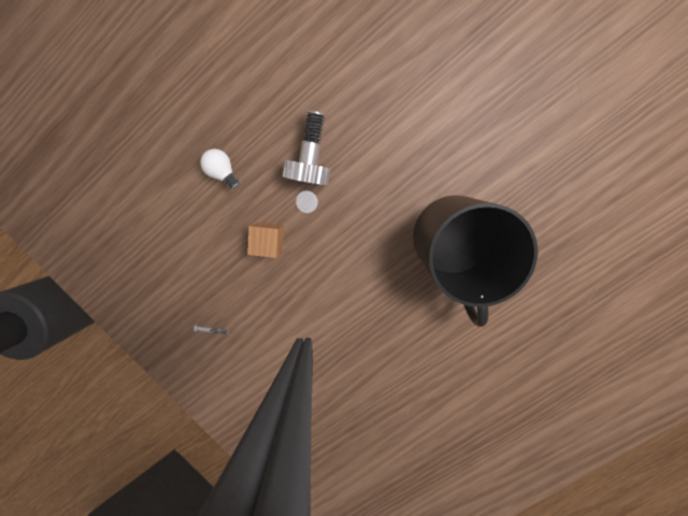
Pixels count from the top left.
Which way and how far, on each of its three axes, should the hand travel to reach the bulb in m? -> left by 0.118m, up by 0.074m and forward by 0.241m
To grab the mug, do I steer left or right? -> right
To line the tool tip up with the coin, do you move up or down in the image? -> up
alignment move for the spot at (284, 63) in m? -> left by 0.050m and up by 0.179m
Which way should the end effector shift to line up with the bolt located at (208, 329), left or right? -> left
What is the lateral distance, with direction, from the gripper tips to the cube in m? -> left by 0.071m
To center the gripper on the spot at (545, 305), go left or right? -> right
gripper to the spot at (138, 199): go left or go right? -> left
